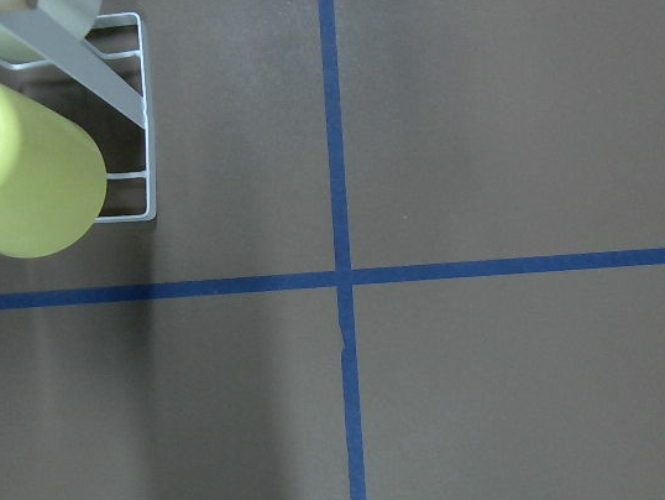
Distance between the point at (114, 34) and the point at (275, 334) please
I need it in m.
approximately 0.222m
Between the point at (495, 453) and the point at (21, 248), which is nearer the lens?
the point at (21, 248)
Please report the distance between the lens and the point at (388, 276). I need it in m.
approximately 0.360m
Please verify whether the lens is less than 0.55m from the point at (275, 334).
yes
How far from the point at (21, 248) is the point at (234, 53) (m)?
approximately 0.183m
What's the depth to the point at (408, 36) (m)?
approximately 0.368m
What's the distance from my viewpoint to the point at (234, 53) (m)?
approximately 0.368m
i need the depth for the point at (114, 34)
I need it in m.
approximately 0.368m
